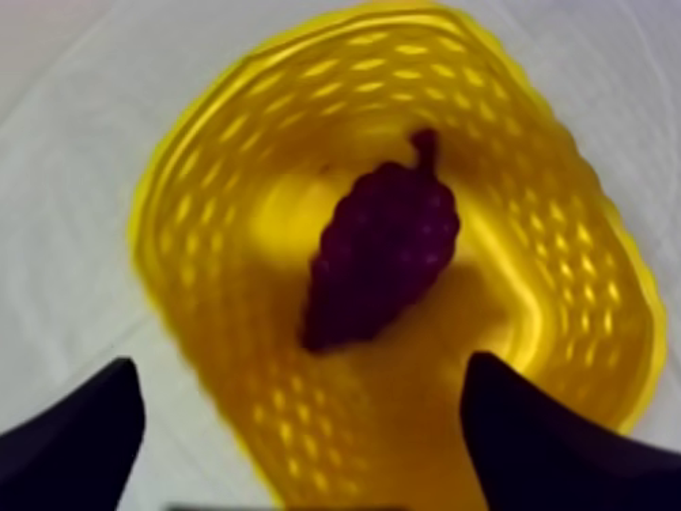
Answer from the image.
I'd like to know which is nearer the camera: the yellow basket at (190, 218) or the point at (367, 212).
the yellow basket at (190, 218)

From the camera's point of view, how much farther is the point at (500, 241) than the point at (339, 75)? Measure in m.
0.037 m

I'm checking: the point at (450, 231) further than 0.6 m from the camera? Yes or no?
no

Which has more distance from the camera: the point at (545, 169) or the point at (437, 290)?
the point at (437, 290)

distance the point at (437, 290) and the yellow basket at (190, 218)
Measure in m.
0.138 m

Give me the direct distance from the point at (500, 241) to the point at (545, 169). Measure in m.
0.067 m

